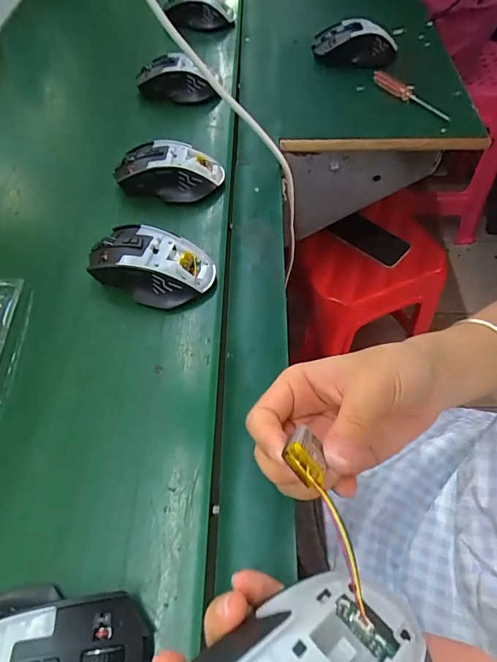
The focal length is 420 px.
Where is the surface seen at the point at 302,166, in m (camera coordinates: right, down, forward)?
(0.070, -0.211, 0.535)

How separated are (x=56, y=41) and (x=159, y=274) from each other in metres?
1.275

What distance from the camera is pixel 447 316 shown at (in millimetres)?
1318

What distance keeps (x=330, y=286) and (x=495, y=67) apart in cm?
80.3

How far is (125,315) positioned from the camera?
0.367m

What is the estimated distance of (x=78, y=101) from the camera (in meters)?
1.442

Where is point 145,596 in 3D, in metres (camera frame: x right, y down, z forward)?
(-0.064, 0.165, 0.258)

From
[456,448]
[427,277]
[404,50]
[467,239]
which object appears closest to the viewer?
[456,448]

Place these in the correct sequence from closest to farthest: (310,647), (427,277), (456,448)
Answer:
(310,647) → (456,448) → (427,277)

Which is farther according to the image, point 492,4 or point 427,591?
point 492,4

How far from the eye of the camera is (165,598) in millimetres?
256

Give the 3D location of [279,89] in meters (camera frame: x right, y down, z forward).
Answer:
(0.044, -0.340, 0.587)

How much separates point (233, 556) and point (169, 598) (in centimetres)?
4.7

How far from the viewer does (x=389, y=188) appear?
0.566m

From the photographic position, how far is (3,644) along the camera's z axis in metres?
0.215

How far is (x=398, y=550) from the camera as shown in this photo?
0.397 meters

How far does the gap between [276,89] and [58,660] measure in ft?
2.137

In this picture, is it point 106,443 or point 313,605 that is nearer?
point 313,605

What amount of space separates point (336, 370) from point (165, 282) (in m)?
0.190

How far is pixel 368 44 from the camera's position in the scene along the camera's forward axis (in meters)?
0.571

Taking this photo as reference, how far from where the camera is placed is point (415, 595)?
13.47 inches

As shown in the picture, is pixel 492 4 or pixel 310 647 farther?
pixel 492 4

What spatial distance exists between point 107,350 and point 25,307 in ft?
0.317
